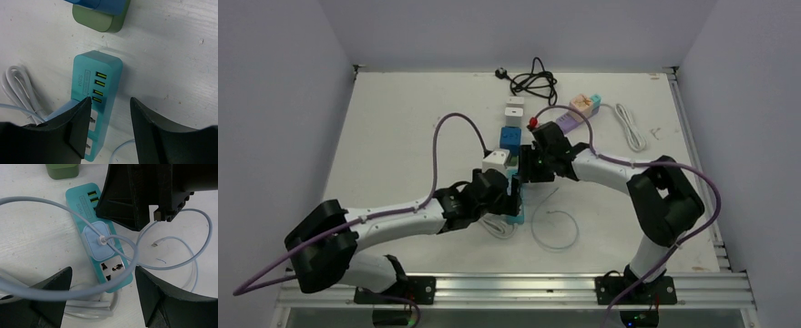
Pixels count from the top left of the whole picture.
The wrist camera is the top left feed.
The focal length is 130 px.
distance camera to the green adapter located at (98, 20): 12.2 cm
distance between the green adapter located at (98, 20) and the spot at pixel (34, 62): 15.3 cm
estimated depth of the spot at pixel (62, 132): 6.5 cm
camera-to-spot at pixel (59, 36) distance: 18.1 cm
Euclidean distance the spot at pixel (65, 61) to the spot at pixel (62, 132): 14.4 cm
